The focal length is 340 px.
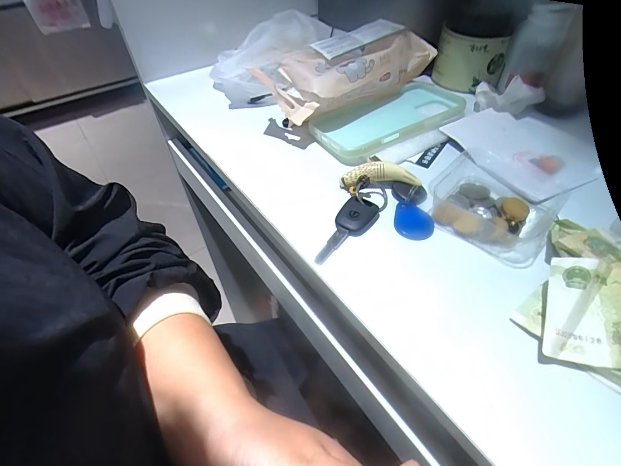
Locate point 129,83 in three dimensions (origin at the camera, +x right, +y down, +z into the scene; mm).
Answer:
(-856, -708, 1586)

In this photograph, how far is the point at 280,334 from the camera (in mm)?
574

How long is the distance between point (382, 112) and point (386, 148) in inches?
3.04

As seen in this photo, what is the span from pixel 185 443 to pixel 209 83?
42.4cm

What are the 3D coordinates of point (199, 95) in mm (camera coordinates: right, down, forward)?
(-155, -192, 468)

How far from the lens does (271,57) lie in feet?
1.386

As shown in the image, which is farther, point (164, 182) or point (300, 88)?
point (164, 182)

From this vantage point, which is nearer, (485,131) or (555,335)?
(555,335)

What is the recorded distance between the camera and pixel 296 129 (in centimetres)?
37.3

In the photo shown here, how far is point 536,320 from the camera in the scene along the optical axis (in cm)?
21.0

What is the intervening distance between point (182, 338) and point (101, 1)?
5.985 ft

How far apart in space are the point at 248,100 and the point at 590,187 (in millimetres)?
379

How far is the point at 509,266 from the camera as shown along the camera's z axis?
0.247 meters

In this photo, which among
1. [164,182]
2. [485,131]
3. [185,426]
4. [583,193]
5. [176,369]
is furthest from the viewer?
[164,182]

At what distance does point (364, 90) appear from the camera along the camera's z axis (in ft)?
1.223

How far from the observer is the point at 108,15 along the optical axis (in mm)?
1491

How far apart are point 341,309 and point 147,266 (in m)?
0.144

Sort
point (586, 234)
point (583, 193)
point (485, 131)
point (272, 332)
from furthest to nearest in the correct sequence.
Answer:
point (272, 332)
point (485, 131)
point (583, 193)
point (586, 234)

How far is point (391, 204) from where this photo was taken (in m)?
0.295

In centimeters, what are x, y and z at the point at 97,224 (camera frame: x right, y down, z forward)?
(-16.2, -0.6, 25.5)

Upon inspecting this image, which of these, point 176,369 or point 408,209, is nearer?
point 176,369

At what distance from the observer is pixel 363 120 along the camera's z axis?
1.242ft

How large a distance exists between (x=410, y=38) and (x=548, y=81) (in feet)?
0.545
